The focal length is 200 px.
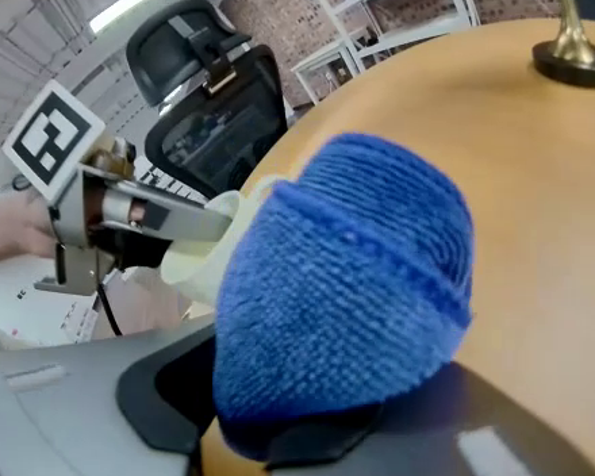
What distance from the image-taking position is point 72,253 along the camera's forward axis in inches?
3.82

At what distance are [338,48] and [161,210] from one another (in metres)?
2.20

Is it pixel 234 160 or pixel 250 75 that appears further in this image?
pixel 234 160

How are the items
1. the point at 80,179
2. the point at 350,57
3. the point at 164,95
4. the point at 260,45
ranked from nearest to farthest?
the point at 80,179 → the point at 164,95 → the point at 260,45 → the point at 350,57

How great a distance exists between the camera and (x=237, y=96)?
1.566 feet

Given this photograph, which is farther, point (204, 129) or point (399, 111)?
point (204, 129)

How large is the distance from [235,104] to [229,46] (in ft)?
0.54

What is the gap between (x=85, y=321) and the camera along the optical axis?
237.3 cm

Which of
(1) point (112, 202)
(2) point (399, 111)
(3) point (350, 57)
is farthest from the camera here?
(3) point (350, 57)

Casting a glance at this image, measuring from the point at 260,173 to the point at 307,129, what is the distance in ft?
0.48

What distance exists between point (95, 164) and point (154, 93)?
15.32 inches

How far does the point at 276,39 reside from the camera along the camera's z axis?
7.065ft

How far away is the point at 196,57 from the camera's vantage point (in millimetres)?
315

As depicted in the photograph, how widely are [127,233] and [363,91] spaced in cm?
49.6

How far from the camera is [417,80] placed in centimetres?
28.8

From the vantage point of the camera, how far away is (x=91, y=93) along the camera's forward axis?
5.531ft

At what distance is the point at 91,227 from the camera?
0.350 feet

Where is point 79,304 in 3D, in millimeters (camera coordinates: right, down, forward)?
(-3859, 1393, 2393)

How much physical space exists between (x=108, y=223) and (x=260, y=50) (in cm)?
64.4

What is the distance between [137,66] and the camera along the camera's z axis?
0.903 ft

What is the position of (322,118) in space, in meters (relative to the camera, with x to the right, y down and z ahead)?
(0.062, -0.255, 0.401)

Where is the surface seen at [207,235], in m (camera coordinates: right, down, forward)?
(-0.071, -0.001, 0.153)

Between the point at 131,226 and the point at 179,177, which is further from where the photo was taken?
the point at 179,177
